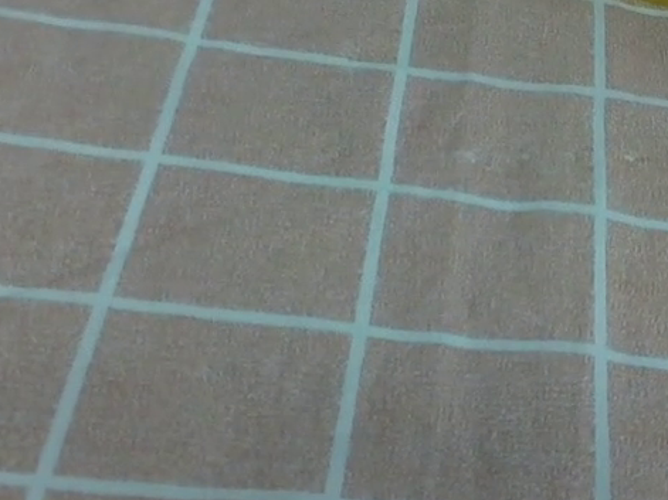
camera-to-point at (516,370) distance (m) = 0.25
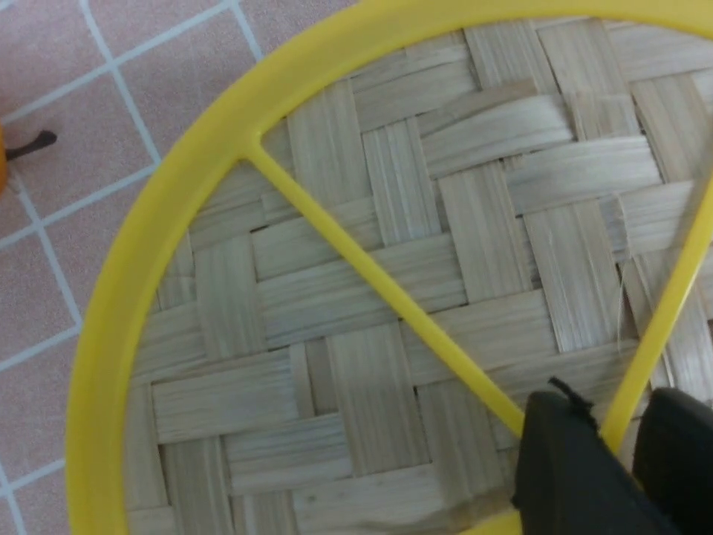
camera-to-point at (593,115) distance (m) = 0.15
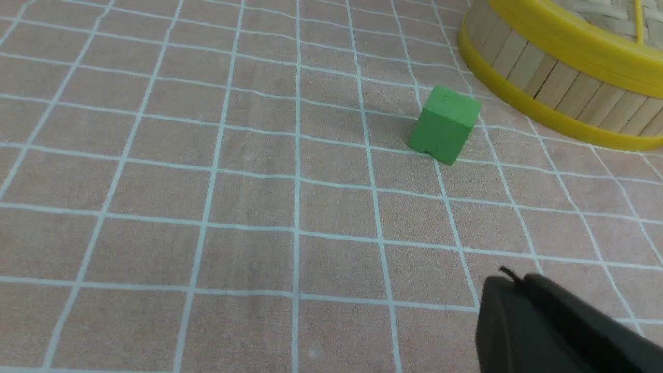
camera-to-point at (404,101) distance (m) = 0.36
